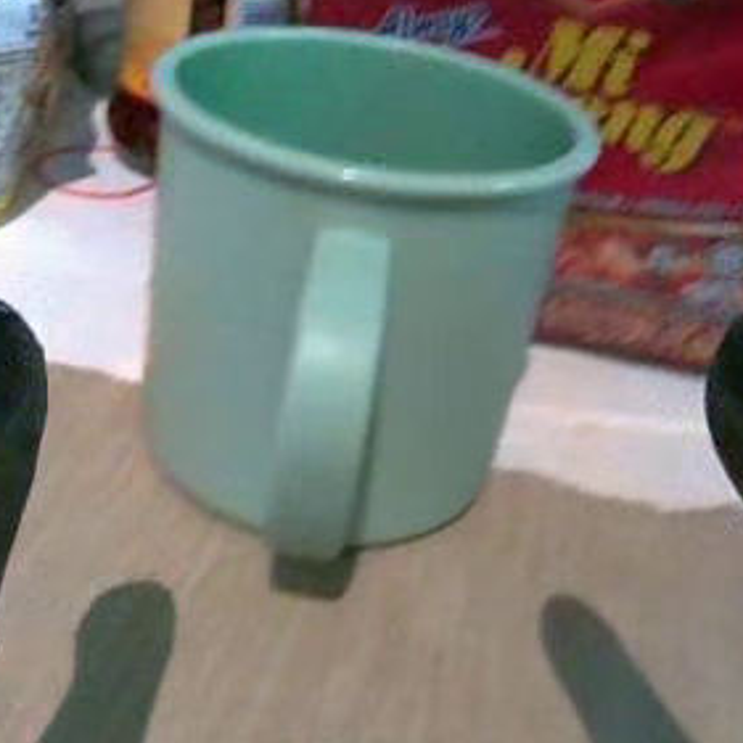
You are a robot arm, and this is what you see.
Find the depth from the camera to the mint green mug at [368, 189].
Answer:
16.7 centimeters
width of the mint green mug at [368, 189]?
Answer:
7.1 centimeters
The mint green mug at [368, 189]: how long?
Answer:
10.8 centimeters
